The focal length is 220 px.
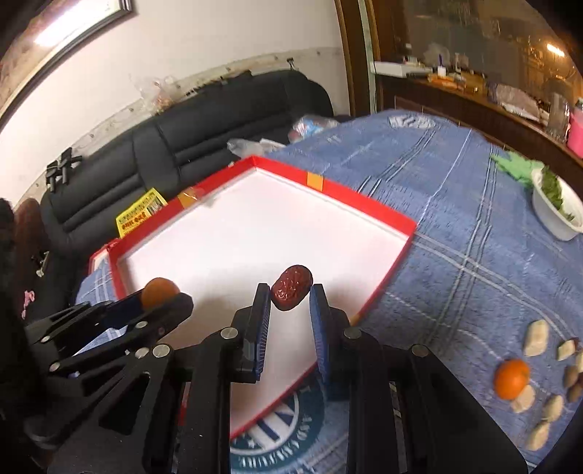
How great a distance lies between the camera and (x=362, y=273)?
0.630 ft

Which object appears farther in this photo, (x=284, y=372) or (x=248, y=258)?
(x=248, y=258)

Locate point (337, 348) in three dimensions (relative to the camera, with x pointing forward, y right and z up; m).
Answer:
(0.074, 0.018, -0.041)

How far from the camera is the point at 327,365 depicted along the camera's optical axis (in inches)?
2.64

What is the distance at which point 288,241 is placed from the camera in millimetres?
234

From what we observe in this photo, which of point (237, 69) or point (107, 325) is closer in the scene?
point (107, 325)

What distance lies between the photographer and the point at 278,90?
0.987 metres

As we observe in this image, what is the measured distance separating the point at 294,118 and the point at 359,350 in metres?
1.208

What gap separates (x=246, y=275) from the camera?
21.1 cm

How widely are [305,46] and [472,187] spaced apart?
4.467 ft

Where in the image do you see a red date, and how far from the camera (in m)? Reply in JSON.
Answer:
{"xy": [292, 287], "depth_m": 0.121}

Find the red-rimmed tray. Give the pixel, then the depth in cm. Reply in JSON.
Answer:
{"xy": [368, 210], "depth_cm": 23.0}

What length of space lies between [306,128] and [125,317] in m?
0.910

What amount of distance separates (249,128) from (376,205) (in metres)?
0.988

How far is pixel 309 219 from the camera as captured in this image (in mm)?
252

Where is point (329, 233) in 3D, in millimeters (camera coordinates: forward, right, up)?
(232, 43, 4)

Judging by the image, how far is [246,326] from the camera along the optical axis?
8.6cm

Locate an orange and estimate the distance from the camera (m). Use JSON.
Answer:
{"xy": [159, 291], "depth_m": 0.138}

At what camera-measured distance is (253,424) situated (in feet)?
0.376

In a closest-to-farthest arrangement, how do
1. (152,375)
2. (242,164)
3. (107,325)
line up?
(152,375)
(107,325)
(242,164)
